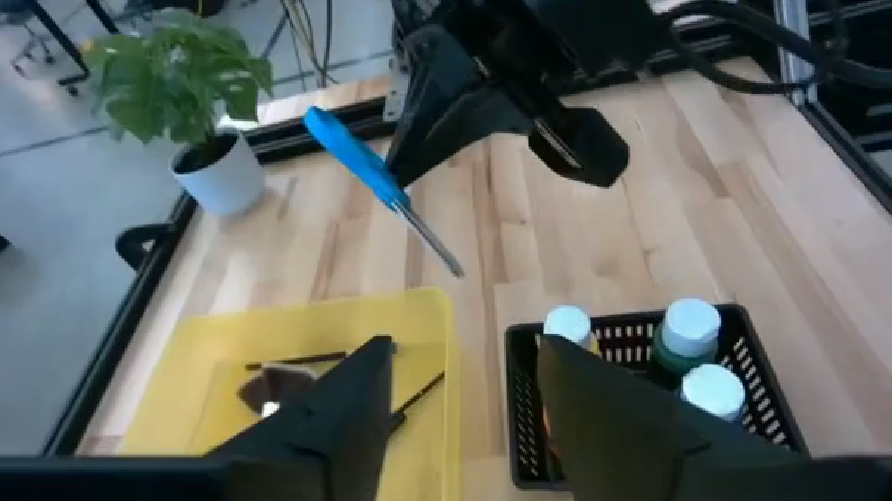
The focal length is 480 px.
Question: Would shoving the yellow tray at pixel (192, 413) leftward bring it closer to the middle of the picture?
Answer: No.

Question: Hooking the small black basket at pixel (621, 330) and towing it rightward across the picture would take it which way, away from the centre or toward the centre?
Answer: Away from the centre.

